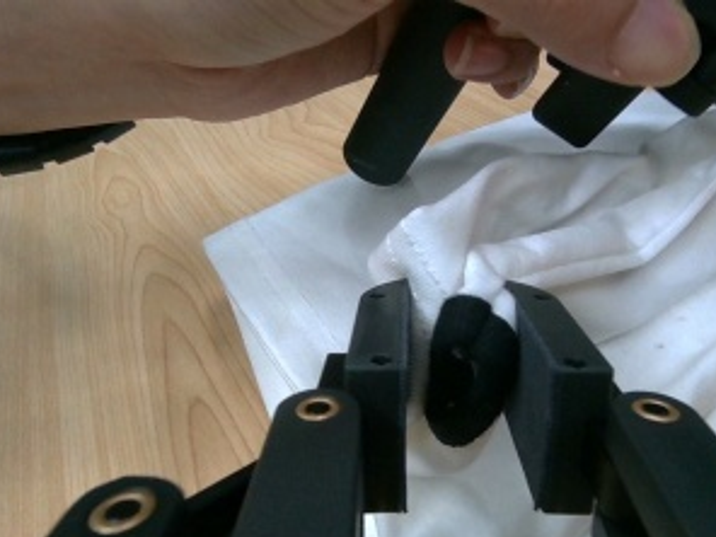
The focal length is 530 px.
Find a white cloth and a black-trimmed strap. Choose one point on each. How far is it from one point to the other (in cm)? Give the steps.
White cloth: at (654, 223), depth ≈ 14.9 cm
Black-trimmed strap: at (472, 373), depth ≈ 8.9 cm
Gap across the image ≈ 6.8 cm
Depth gap = 14.9 − 8.9 = 6.0 cm
Straight-line distance = √(gap across the image² + depth gap²) = √(6.8² + 6.0²) = 9.1 cm
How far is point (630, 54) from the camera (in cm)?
9.3
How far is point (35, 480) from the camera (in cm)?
17.5
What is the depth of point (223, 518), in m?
0.063
